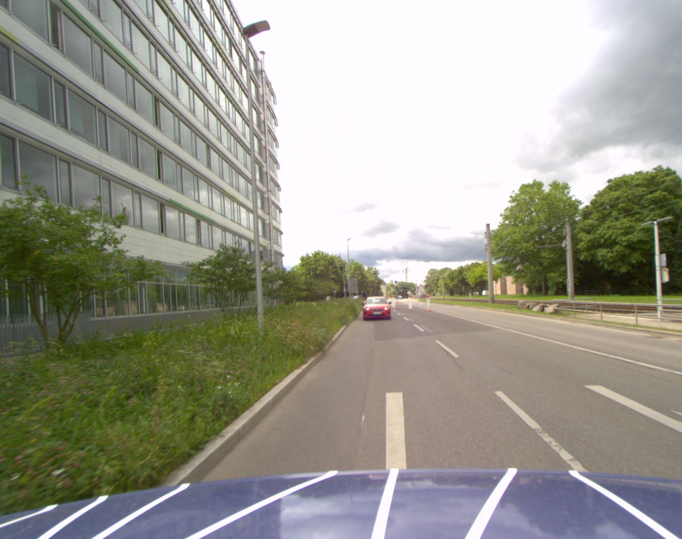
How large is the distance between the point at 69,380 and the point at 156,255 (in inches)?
737

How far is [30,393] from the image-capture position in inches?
218

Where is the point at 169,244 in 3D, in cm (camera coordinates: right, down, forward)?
(-1045, -144, 2411)

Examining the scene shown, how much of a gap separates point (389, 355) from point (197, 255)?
21361 millimetres

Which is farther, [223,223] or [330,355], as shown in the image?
[223,223]

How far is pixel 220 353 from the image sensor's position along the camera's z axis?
7.32m

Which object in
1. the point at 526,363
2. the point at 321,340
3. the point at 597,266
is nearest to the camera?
the point at 526,363

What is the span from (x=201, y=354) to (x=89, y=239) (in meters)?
3.21

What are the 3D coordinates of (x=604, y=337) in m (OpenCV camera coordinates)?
(9.12, 2.33, 10.64)

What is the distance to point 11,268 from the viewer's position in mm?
6924

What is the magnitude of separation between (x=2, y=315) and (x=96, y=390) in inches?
468

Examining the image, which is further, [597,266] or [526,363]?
[597,266]

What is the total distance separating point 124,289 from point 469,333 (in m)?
11.4

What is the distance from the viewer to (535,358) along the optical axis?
8032mm

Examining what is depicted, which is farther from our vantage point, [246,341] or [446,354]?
[446,354]

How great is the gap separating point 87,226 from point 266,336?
3983 mm

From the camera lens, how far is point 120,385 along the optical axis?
5.11 m

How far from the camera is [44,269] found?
6416mm

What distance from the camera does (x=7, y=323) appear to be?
13915 millimetres

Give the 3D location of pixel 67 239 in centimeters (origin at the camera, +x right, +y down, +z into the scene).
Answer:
(-460, -47, 691)

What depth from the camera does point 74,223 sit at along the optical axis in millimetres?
7887

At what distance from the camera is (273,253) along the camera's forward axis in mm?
45312

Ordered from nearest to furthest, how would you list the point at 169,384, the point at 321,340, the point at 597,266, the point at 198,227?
the point at 169,384, the point at 321,340, the point at 198,227, the point at 597,266
